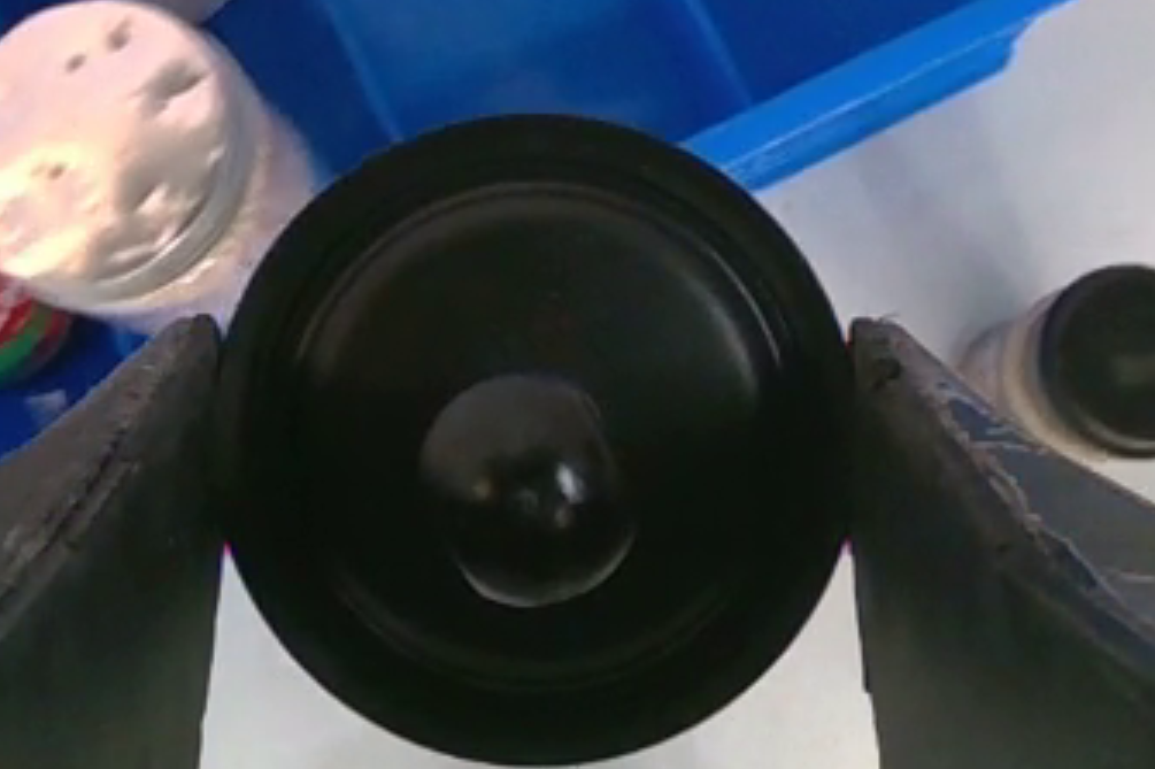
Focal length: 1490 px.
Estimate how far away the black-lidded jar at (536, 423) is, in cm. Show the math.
True size ~ 6.0 cm
Opposite edges: (536, 118), (536, 763)
Apparent size = 763 - 118 = 645 px
Distance from the camera = focal length * true size / apparent size = 1490 * 6.0 / 645 = 13.9 cm
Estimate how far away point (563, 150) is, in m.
0.14
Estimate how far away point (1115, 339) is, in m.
0.31
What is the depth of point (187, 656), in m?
0.11
